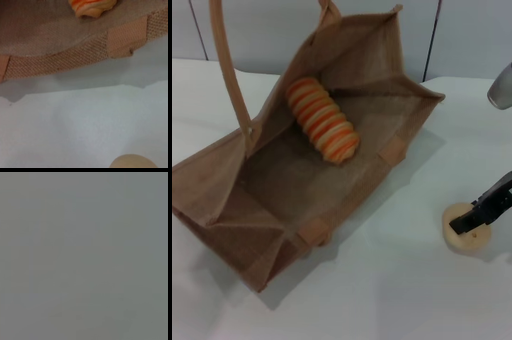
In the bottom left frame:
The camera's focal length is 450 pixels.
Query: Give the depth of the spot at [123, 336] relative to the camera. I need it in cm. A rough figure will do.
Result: 42 cm from the camera.
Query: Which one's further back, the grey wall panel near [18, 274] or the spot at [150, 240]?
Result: The spot at [150, 240], I'd say.
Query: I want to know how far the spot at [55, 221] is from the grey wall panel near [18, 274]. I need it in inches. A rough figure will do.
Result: approx 2 in
